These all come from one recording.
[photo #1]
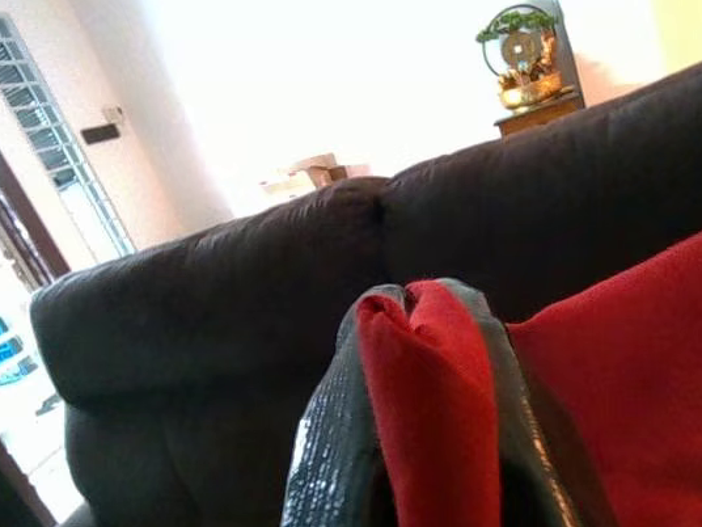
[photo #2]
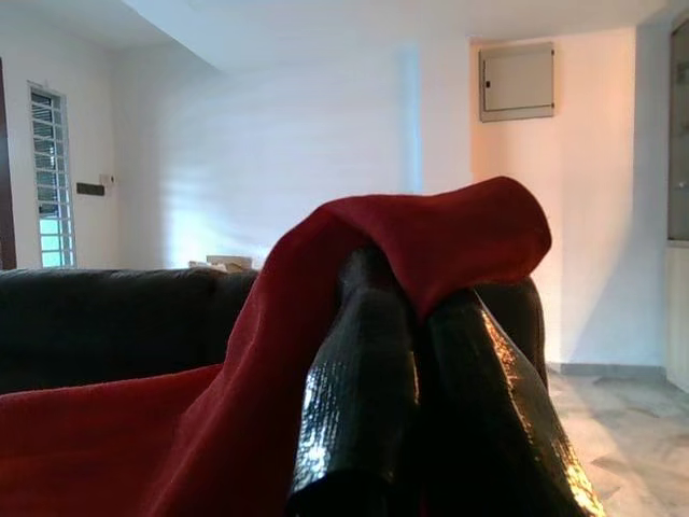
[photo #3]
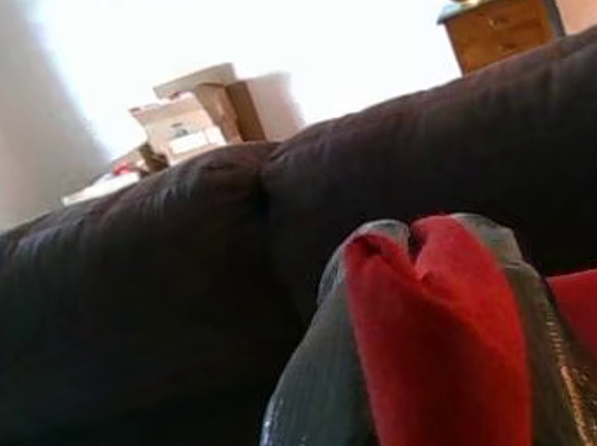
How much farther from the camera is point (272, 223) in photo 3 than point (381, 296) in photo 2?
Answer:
54.2 centimeters
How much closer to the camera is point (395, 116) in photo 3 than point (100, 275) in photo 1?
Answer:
28.6 centimeters
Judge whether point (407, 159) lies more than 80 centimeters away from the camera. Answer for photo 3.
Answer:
No
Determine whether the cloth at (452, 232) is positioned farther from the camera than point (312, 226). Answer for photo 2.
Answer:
No
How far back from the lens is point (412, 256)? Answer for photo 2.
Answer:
7.1 centimeters
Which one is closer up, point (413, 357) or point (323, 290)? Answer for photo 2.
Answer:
Point (413, 357)
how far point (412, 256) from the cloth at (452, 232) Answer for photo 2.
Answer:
1.0 centimeters
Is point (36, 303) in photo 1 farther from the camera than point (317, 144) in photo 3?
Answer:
Yes
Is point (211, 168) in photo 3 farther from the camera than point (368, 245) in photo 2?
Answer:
Yes
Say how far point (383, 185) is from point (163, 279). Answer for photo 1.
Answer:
35.2 centimeters
